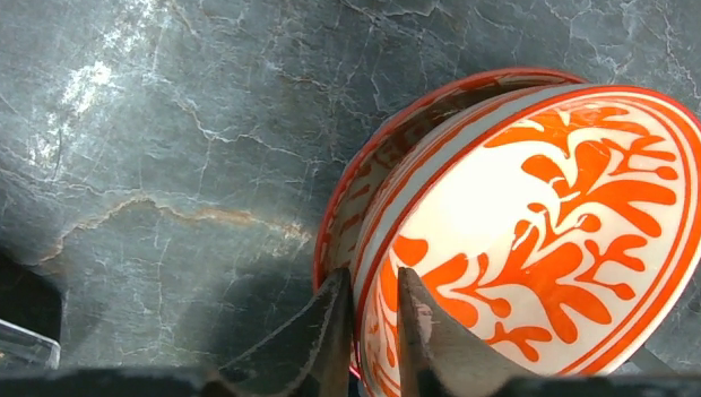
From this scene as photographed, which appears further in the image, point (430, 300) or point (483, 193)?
point (483, 193)

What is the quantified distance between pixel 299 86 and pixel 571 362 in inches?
5.33

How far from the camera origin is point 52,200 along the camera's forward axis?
17.0 cm

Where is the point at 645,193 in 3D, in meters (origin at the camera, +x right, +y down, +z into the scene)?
(0.094, -0.001, 0.150)

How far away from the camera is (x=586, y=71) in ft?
0.64

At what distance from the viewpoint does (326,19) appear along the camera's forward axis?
169 mm

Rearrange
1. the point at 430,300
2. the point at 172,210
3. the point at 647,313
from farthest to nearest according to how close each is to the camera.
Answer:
the point at 172,210
the point at 647,313
the point at 430,300

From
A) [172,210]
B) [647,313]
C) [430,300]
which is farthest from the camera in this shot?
[172,210]

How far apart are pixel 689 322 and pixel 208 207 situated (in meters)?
0.27

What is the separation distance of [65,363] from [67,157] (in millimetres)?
83

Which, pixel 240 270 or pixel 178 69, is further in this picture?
pixel 240 270

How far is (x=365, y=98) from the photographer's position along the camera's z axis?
0.18 metres

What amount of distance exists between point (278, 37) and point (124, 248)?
0.09 metres

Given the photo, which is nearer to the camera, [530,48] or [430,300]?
[430,300]

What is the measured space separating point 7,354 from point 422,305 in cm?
12.9

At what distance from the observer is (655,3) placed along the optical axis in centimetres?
19.2

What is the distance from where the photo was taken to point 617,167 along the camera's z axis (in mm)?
151

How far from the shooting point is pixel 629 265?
15.7 cm

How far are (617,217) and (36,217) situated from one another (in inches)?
7.75

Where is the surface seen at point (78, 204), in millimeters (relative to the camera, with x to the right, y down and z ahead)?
(-93, 2, 173)

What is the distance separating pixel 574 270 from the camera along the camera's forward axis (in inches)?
6.61

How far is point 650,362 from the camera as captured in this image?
0.27m

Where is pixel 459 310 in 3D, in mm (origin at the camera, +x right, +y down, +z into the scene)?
(40, 41, 176)
